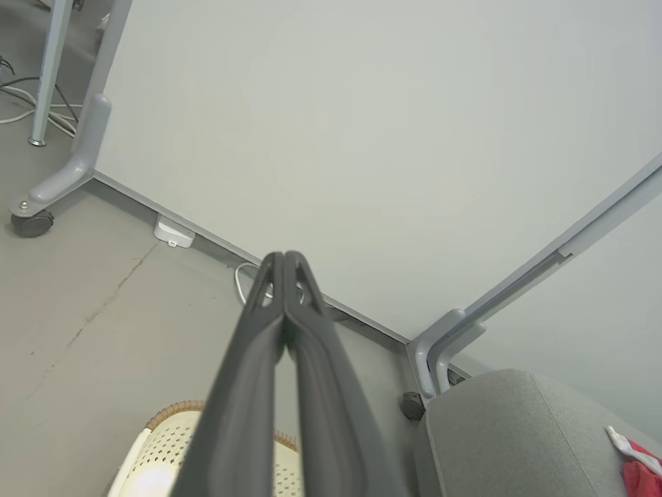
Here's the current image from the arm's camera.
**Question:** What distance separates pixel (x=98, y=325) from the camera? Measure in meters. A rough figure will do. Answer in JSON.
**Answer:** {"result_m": 0.54}

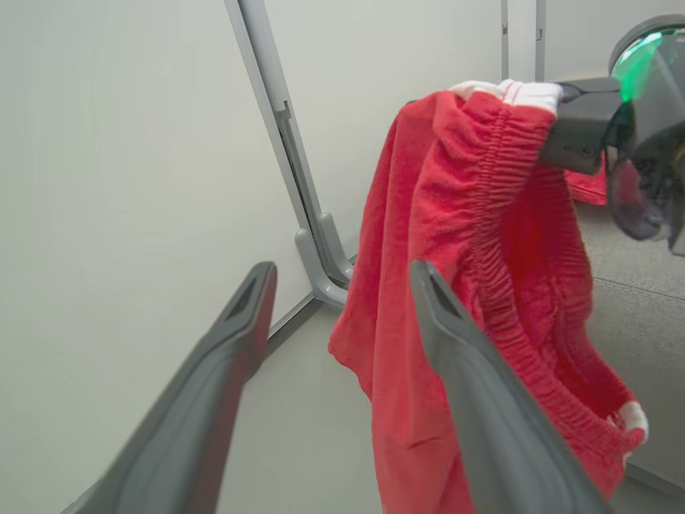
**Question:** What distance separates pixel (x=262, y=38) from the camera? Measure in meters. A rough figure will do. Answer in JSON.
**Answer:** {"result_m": 0.62}

